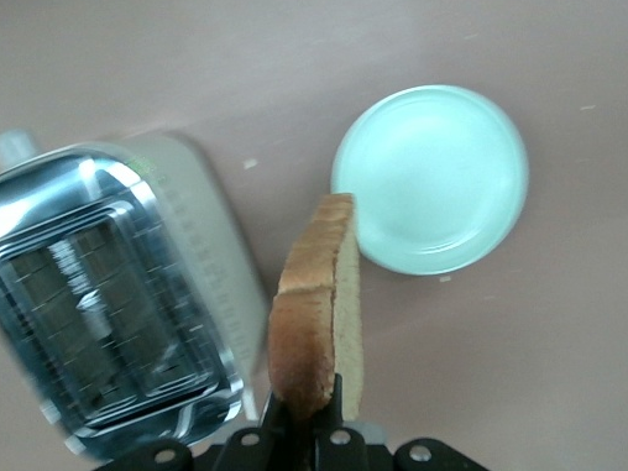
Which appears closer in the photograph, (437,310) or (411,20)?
(411,20)

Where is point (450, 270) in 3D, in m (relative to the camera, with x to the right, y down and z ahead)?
(0.149, 0.037, 0.516)

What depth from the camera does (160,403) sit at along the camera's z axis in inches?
14.87

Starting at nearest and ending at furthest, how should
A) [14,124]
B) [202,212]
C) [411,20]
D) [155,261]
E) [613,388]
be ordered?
[155,261], [202,212], [411,20], [14,124], [613,388]

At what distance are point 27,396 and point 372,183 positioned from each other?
483 mm

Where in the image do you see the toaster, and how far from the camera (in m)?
(98, 288), 0.360 m

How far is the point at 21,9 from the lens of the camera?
474 millimetres

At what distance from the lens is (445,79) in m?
0.48

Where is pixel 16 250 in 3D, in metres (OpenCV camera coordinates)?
(-0.209, 0.010, 0.345)

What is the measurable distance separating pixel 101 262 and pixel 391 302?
31.6 cm

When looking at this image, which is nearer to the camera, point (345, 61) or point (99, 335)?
point (99, 335)

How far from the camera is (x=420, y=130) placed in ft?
1.60

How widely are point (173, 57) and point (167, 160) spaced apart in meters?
0.18

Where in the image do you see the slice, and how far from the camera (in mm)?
[318, 301], 142 mm

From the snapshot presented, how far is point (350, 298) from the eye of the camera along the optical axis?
19.2 cm

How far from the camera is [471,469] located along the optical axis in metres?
0.10

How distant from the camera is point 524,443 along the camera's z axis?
1.963ft

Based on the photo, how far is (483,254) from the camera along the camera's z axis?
0.51 metres

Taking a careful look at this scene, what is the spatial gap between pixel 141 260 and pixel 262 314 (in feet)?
0.46
